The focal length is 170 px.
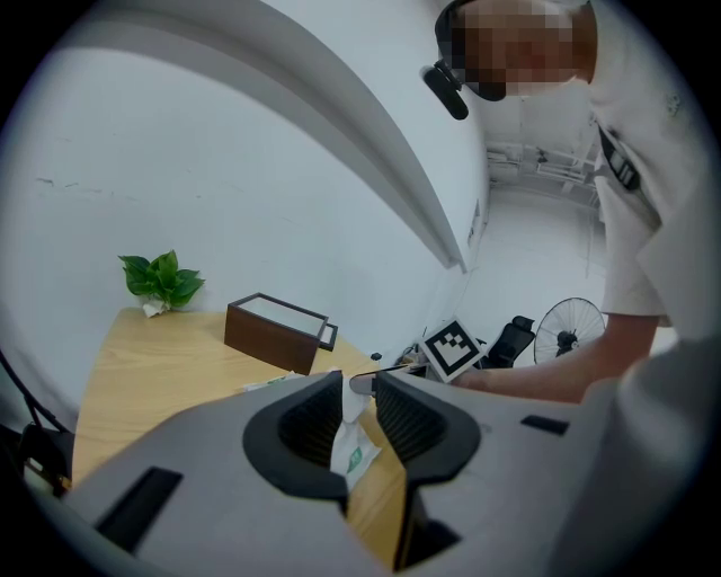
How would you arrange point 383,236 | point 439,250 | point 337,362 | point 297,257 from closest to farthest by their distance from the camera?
point 337,362 < point 297,257 < point 383,236 < point 439,250

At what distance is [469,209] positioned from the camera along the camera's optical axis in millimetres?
1448

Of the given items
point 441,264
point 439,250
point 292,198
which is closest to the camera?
point 292,198

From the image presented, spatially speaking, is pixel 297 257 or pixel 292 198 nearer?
pixel 292 198

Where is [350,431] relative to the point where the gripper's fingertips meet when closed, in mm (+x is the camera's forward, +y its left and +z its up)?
(95, 21, -154)

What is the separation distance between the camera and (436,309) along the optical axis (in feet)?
7.153

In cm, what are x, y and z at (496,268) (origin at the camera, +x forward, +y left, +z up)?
(224.5, -213.5, 31.1)

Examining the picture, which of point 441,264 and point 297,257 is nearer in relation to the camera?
point 297,257

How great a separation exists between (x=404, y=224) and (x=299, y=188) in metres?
0.699

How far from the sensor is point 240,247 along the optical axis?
0.419 m

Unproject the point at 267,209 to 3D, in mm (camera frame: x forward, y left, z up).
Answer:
(436, 270, 233)

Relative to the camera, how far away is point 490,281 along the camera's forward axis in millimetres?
2280

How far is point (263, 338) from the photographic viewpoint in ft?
1.022

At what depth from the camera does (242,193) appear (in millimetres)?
370

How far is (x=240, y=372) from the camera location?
10.43 inches

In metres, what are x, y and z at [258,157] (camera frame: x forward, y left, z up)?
(0.359, 0.279, 0.363)

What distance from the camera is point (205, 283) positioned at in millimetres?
373

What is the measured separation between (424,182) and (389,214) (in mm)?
244

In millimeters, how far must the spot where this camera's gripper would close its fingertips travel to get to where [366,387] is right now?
158

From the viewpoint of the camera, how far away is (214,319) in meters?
0.376

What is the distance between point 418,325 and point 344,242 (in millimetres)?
1530

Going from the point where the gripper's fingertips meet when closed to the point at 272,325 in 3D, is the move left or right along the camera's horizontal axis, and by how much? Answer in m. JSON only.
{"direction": "left", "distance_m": 0.180}

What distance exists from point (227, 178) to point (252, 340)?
0.411 meters

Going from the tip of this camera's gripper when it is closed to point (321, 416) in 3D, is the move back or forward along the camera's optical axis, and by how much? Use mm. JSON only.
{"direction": "back", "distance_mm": 27}

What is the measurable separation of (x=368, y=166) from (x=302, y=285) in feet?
1.895

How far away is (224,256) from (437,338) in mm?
532
